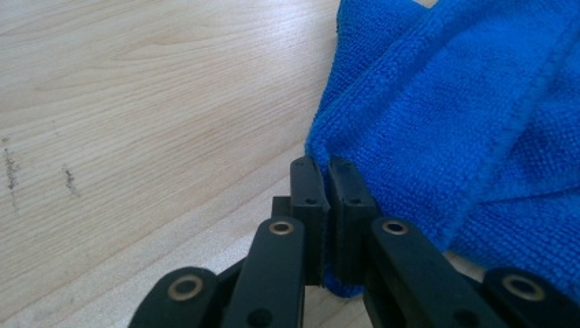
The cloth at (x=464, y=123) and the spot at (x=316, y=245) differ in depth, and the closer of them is the spot at (x=316, y=245).
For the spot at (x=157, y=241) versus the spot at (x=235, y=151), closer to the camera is the spot at (x=157, y=241).
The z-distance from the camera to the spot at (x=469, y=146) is 10.0 centimeters.
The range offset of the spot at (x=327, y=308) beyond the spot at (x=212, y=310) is 4.4 centimeters.
